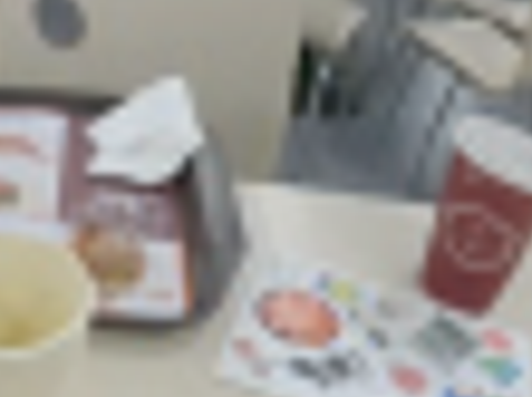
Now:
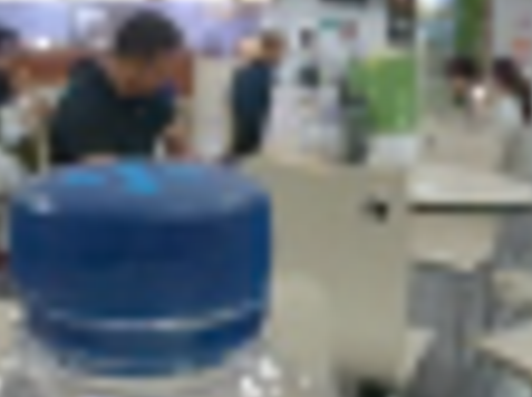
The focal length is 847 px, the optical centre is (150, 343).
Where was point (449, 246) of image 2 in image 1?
out of view
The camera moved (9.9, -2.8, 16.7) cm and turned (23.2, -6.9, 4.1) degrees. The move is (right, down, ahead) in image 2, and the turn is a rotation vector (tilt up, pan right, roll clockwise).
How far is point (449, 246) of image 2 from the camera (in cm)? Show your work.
In image 1: out of view, so can't triangulate
Depth ≈ 262.8 cm
